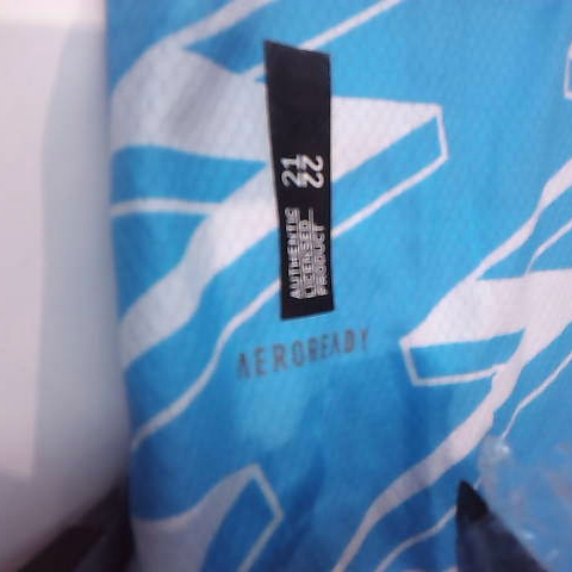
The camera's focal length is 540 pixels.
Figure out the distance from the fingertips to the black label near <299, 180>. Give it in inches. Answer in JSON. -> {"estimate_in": 2.3}
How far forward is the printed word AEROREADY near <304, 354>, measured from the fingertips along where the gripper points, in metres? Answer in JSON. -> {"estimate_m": 0.026}
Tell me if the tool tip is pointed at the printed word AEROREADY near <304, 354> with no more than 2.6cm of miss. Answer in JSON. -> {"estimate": true}
